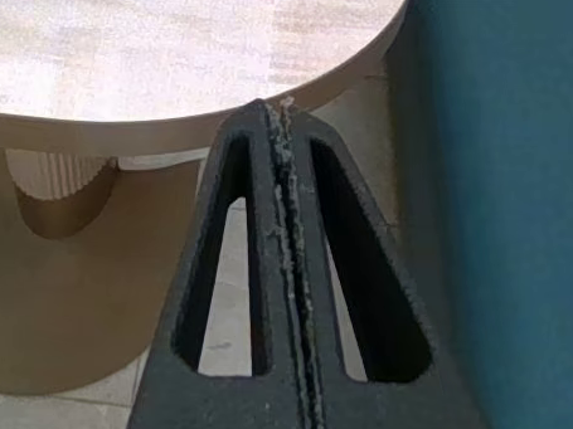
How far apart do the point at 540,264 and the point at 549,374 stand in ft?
0.32

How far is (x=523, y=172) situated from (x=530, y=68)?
0.14m

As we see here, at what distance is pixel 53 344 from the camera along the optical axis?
41.15 inches

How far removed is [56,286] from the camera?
3.594 ft

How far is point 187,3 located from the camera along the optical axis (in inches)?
14.11

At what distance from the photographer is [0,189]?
3.865 ft

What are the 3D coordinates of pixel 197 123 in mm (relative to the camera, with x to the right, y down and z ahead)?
(-36, -36, 320)

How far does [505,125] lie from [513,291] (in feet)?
0.59

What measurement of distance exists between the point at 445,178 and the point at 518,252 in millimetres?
114

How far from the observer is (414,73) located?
930 mm

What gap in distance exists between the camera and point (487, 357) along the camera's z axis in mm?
657

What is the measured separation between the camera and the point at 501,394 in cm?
63.5

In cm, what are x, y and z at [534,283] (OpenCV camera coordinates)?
(19.5, 5.4, 67.8)

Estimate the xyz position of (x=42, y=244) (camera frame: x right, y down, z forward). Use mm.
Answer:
(-347, 43, 1131)

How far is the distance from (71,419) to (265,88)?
787mm

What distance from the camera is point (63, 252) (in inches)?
44.49

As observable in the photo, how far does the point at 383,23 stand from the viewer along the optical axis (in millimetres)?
366

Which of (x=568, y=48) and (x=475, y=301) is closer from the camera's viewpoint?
(x=475, y=301)

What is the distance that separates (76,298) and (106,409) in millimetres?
158
